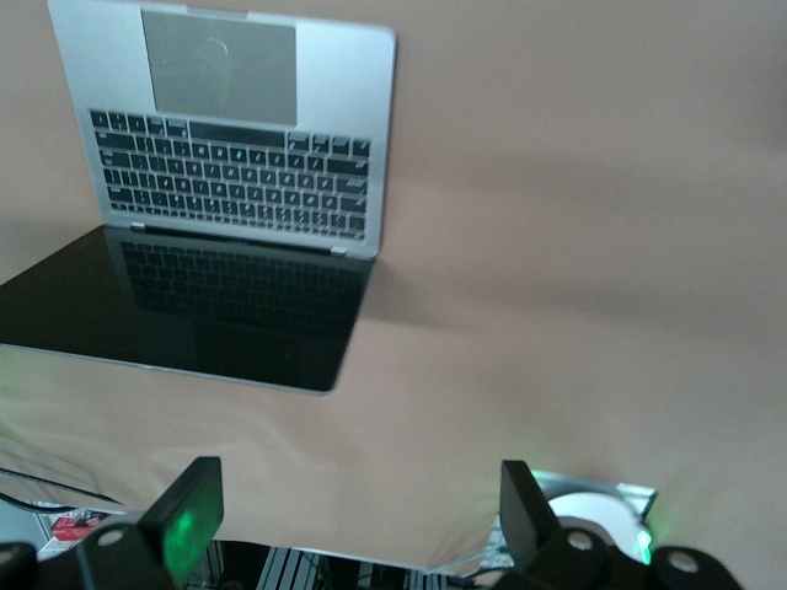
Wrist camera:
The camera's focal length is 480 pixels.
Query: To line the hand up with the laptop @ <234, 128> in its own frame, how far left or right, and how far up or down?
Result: It's 5.5 inches left and 7.3 inches up in the gripper's frame.
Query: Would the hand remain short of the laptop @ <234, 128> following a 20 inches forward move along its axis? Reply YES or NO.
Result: NO.
